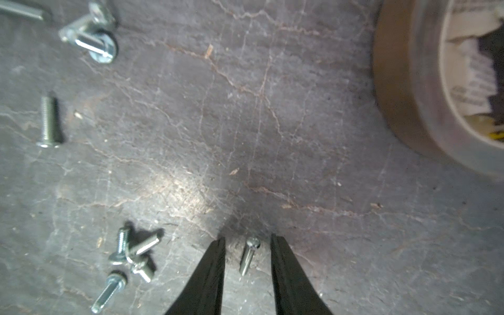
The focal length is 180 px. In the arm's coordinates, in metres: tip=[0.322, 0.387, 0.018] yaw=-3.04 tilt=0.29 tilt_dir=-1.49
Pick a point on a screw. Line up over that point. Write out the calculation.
Screw: at (252, 244)
Spot straight below the gripper: (249, 247)
Gap right in the picture ≈ 0.002 m
Gap up in the picture ≈ 0.002 m
Picture right, in the arm's axes = (cos(yaw), sin(yaw)) = (cos(-3.04), sin(-3.04)) = (-0.995, -0.101)
Picture up, in the arm's axes = (-sin(yaw), cos(yaw)) = (0.101, -0.995)
Move = gap right · picture right + gap up · picture up = 0.002 · (-0.995, -0.101) + 0.002 · (0.101, -0.995) = (-0.002, -0.002) m
Target = tip + move = (0.322, 0.387) + (-0.002, -0.002) = (0.320, 0.385) m
Distance to move = √((-0.002)² + (-0.002)²) = 0.003 m
Lined up before moving (within 0.02 m)? 0.003 < 0.02, so yes
